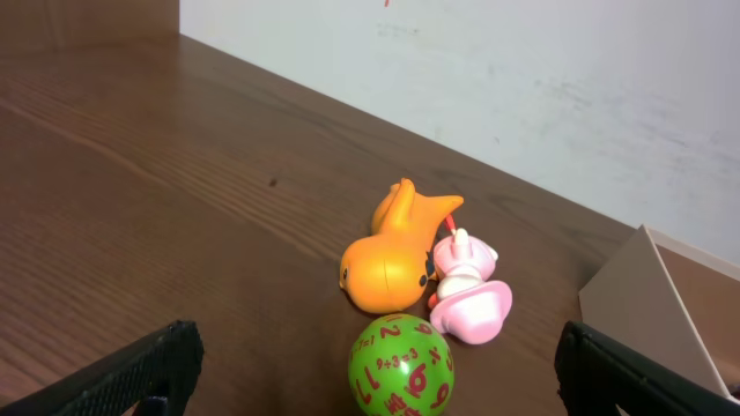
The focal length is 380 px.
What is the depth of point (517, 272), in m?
0.409
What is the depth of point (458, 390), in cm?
27.7
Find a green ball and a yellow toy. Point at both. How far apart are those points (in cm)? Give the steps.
Green ball: pixel (401, 374), depth: about 21.0 cm
Yellow toy: pixel (386, 272), depth: about 27.4 cm
Gap in the image plane: about 4.8 cm
Depth gap = 27.4 - 21.0 = 6.4 cm
Distance = sqrt(gap in the image plane^2 + depth gap^2) = sqrt(4.8^2 + 6.4^2) = 8.0 cm
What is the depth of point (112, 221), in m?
0.304
